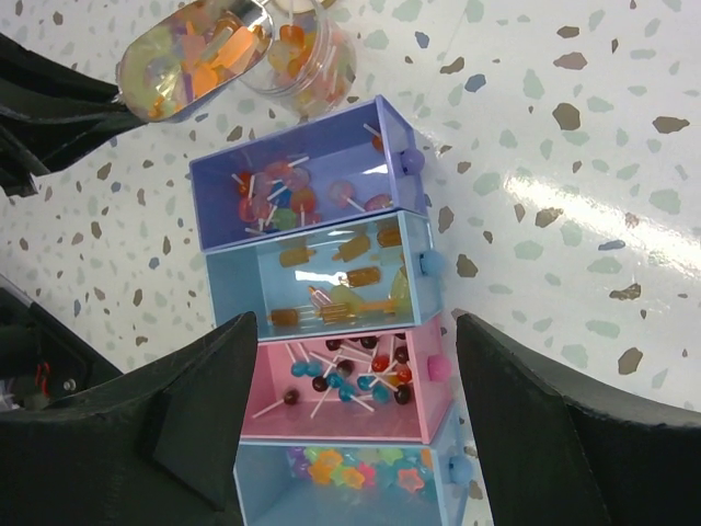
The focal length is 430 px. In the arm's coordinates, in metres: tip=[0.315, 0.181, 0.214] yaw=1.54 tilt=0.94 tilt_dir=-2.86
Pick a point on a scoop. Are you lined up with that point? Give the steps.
Scoop: at (200, 48)
Where the gripper would land if it went straight down: (456, 292)
Error right in the image ≈ -0.144 m
Error up in the image ≈ 0.162 m
Image right, in the arm's axes = (cos(yaw), sin(yaw)) = (cos(1.54), sin(1.54)) = (0.031, 1.000)
Image up, in the arm's axes = (-sin(yaw), cos(yaw)) = (-1.000, 0.031)
Move = error right × image right + error up × image up = -0.144 × (0.031, 1.000) + 0.162 × (-1.000, 0.031) = (-0.166, -0.139) m
Target = tip + move = (0.315, 0.181) + (-0.166, -0.139) = (0.149, 0.042) m
Distance to move = √((-0.166)² + (-0.139)²) = 0.217 m
Lined up (within 0.02 m)? 0.217 ≥ 0.02, so no
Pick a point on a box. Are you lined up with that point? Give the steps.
Box: at (336, 145)
Where the gripper would land if it went straight down: (456, 292)
Error right in the image ≈ -0.093 m
Error up in the image ≈ 0.118 m
Image right, in the arm's axes = (cos(yaw), sin(yaw)) = (cos(1.54), sin(1.54)) = (0.031, 1.000)
Image up, in the arm's axes = (-sin(yaw), cos(yaw)) = (-1.000, 0.031)
Move = error right × image right + error up × image up = -0.093 × (0.031, 1.000) + 0.118 × (-1.000, 0.031) = (-0.121, -0.089) m
Target = tip + move = (0.315, 0.181) + (-0.121, -0.089) = (0.194, 0.092) m
Distance to move = √((-0.121)² + (-0.089)²) = 0.150 m
Lined up (within 0.02 m)? 0.150 ≥ 0.02, so no
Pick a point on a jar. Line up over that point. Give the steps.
Jar: at (305, 73)
Where the gripper would land if it went straight down: (456, 292)
Error right in the image ≈ -0.102 m
Error up in the image ≈ 0.163 m
Image right, in the arm's axes = (cos(yaw), sin(yaw)) = (cos(1.54), sin(1.54)) = (0.031, 1.000)
Image up, in the arm's axes = (-sin(yaw), cos(yaw)) = (-1.000, 0.031)
Move = error right × image right + error up × image up = -0.102 × (0.031, 1.000) + 0.163 × (-1.000, 0.031) = (-0.166, -0.097) m
Target = tip + move = (0.315, 0.181) + (-0.166, -0.097) = (0.149, 0.084) m
Distance to move = √((-0.166)² + (-0.097)²) = 0.192 m
Lined up before the move (within 0.02 m)? 0.192 ≥ 0.02, so no
